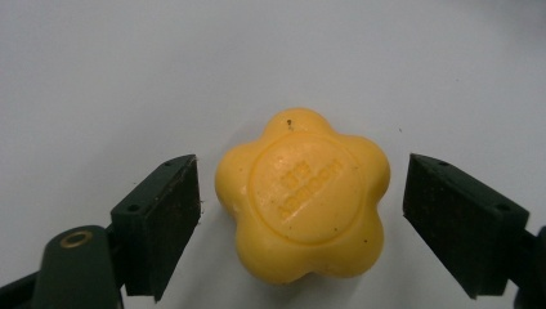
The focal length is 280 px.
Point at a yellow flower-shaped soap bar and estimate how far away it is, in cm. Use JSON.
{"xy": [301, 179], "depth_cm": 9.2}
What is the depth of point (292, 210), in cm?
8.9
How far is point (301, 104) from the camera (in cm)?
14.2
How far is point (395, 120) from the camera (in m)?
0.138
